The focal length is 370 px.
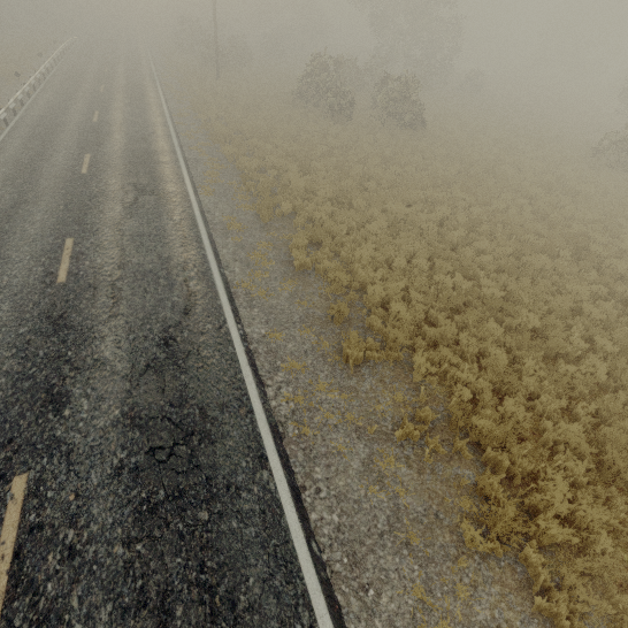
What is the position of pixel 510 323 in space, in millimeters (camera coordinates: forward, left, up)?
(9565, -5208, -262)

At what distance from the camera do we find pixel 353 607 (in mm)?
4773

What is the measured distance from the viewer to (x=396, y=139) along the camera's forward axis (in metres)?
22.4

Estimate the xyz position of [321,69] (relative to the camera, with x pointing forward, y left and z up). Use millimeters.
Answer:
(25225, -554, 16524)

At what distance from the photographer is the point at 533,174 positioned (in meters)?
19.0

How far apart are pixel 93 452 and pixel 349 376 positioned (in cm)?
477

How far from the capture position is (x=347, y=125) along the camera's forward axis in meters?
23.1

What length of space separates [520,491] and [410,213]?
413 inches

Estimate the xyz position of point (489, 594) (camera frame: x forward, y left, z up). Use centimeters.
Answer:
(499, -246, -392)

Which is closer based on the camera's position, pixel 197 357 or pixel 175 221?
pixel 197 357

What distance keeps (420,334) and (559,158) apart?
18693mm

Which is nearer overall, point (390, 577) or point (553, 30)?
point (390, 577)

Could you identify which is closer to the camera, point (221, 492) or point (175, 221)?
point (221, 492)

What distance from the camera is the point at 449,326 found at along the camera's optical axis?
8.77 m

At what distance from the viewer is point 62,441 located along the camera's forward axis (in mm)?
6093

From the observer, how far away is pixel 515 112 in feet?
106

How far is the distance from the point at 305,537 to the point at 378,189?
45.9 ft

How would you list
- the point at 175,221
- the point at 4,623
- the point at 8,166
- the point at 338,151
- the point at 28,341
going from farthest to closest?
the point at 338,151 > the point at 8,166 > the point at 175,221 > the point at 28,341 > the point at 4,623

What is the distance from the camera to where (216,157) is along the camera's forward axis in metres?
17.9

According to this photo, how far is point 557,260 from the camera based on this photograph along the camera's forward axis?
12.1 metres

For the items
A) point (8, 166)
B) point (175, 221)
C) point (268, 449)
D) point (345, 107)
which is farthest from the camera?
point (345, 107)

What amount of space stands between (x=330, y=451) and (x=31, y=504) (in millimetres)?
4480
